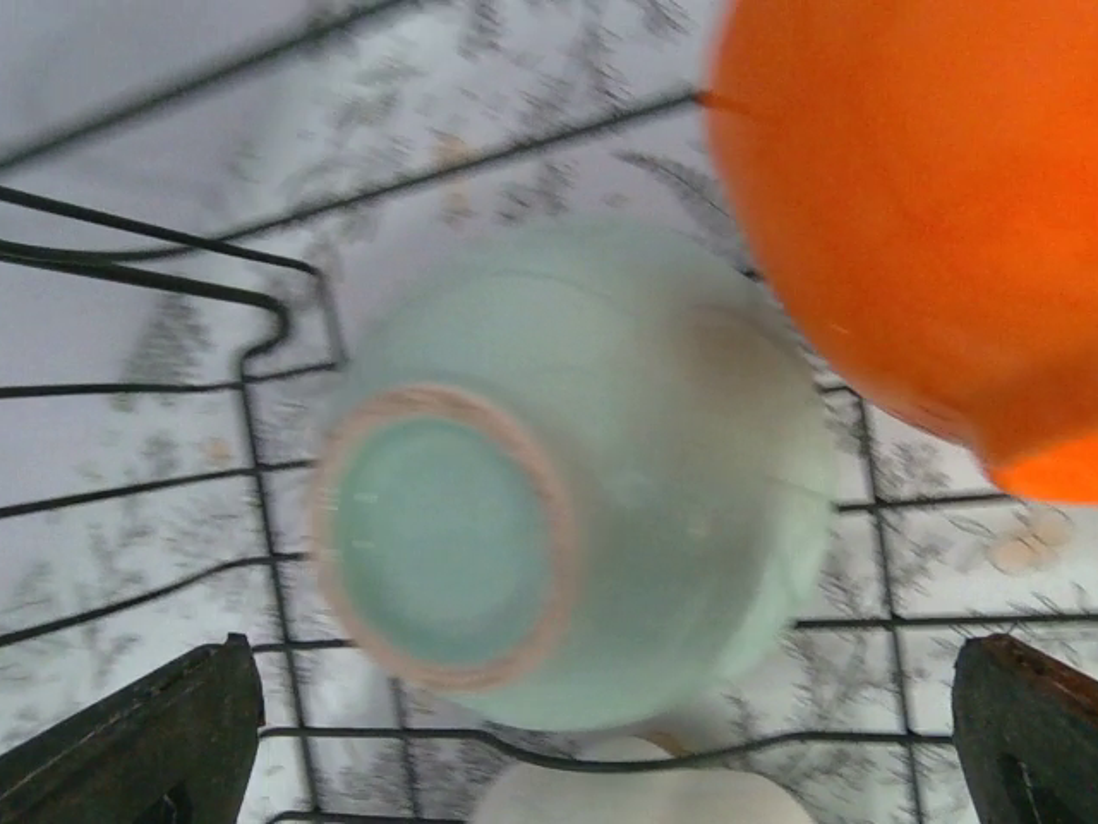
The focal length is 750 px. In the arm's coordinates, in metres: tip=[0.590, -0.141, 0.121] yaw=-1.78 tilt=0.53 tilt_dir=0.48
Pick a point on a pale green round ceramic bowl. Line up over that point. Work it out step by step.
Pale green round ceramic bowl: at (572, 488)
Where the gripper would land: (659, 618)
Gap right in the image ≈ -0.012 m
Gap up in the image ≈ 0.021 m
Image right, in the arm's axes = (cos(yaw), sin(yaw)) = (cos(-1.78), sin(-1.78)) = (-0.208, -0.978)
Image up, in the arm's axes = (-sin(yaw), cos(yaw)) = (0.978, -0.208)
Move = gap right × image right + gap up × image up = -0.012 × (-0.208, -0.978) + 0.021 × (0.978, -0.208) = (0.023, 0.007) m
Goal = tip + move = (0.590, -0.141) + (0.023, 0.007) = (0.613, -0.134) m
Distance to move = √(0.023² + 0.007²) = 0.024 m
Already lined up (within 0.02 m)? 0.024 ≥ 0.02, so no
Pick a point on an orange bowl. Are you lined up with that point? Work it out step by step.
Orange bowl: at (1016, 170)
Where the gripper would land: (659, 618)
Gap right in the image ≈ 0.045 m
Gap up in the image ≈ 0.057 m
Image right, in the arm's axes = (cos(yaw), sin(yaw)) = (cos(-1.78), sin(-1.78)) = (-0.208, -0.978)
Image up, in the arm's axes = (-sin(yaw), cos(yaw)) = (0.978, -0.208)
Move = gap right × image right + gap up × image up = 0.045 × (-0.208, -0.978) + 0.057 × (0.978, -0.208) = (0.046, -0.056) m
Goal = tip + move = (0.590, -0.141) + (0.046, -0.056) = (0.636, -0.197) m
Distance to move = √(0.046² + (-0.056)²) = 0.072 m
Lined up (within 0.02 m)? 0.072 ≥ 0.02, so no
